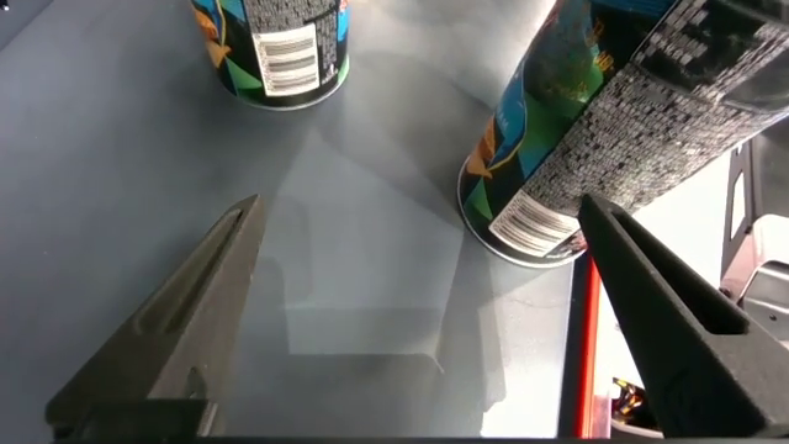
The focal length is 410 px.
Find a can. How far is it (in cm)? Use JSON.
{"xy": [275, 38], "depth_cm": 15.8}
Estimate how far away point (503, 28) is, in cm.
23.2
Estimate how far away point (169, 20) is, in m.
0.209
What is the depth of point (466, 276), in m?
0.167
